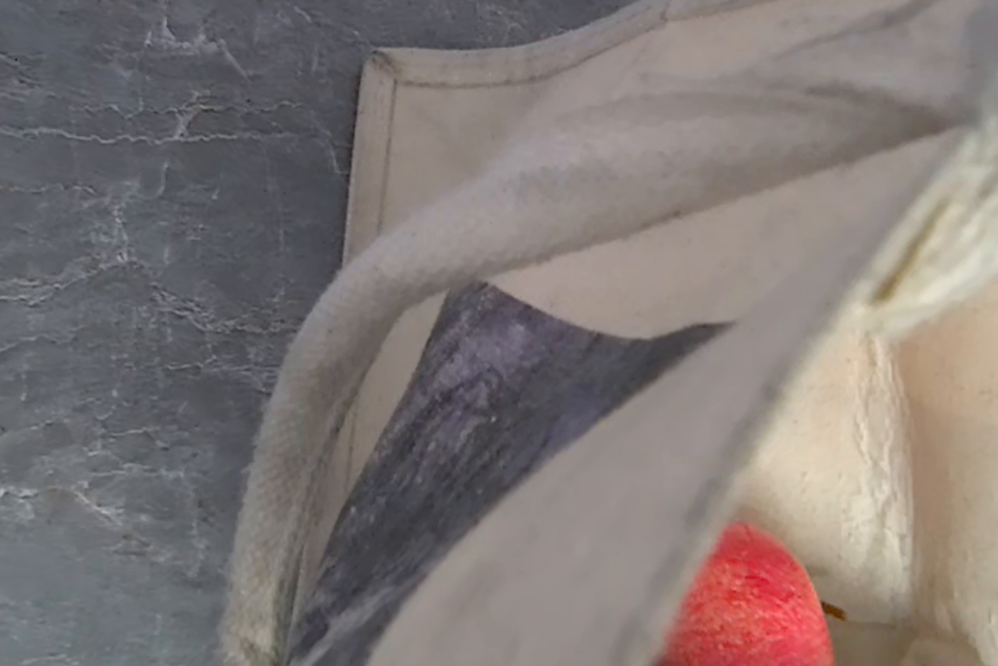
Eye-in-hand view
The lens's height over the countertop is 32.6 centimeters.
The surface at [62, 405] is 0.0 centimeters above the countertop.
